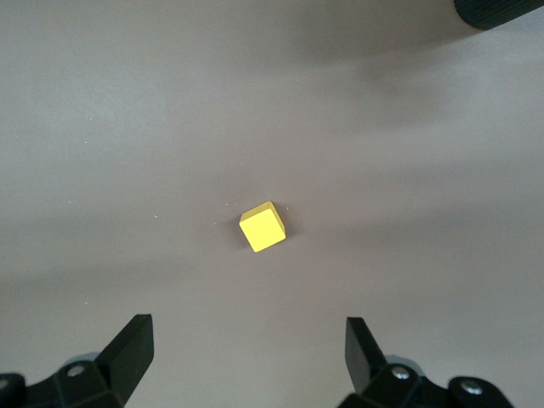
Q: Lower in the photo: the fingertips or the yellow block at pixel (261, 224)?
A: the fingertips
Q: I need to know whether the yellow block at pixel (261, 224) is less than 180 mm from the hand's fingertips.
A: no
